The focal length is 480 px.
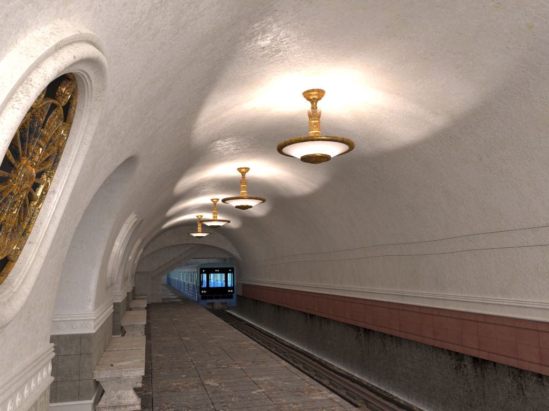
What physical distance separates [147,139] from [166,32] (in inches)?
76.4

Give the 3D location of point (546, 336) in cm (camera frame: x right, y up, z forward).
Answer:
(349, -168, 609)

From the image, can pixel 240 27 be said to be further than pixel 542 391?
No

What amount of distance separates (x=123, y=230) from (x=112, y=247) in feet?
1.04

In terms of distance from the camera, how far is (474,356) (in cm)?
742

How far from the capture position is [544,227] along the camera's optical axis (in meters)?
5.92

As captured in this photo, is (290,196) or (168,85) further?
(290,196)

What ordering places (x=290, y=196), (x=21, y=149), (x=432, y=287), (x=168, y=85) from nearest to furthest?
(x=21, y=149) < (x=168, y=85) < (x=432, y=287) < (x=290, y=196)

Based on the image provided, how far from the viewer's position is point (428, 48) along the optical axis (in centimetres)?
493

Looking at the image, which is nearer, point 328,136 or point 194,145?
point 328,136

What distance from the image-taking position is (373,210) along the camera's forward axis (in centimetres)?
965

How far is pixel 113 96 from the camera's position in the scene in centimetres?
272

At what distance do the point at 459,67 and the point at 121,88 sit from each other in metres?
3.77

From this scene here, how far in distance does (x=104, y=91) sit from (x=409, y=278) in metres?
8.13

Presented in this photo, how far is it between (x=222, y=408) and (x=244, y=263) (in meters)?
18.3

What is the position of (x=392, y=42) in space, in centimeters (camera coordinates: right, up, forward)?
(121, 168, 488)

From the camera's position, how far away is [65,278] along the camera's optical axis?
19.0 feet

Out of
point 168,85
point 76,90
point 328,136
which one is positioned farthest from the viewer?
point 328,136

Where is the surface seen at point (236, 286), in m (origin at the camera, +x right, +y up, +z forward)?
(-2.14, -4.50, 26.49)

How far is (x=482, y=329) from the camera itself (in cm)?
726

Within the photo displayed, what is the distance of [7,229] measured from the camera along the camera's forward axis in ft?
5.91

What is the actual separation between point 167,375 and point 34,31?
723cm

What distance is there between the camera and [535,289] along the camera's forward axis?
20.5 feet
